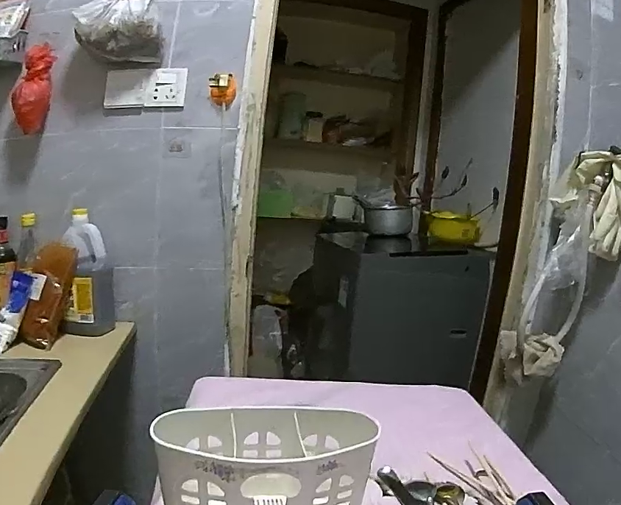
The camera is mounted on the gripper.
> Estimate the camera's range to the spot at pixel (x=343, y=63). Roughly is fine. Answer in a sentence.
The spot at pixel (x=343, y=63) sits about 221 cm away.
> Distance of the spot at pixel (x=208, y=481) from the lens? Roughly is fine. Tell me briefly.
Somewhere near 31 cm.
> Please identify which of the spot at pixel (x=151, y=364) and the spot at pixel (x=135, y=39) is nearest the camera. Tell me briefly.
The spot at pixel (x=135, y=39).
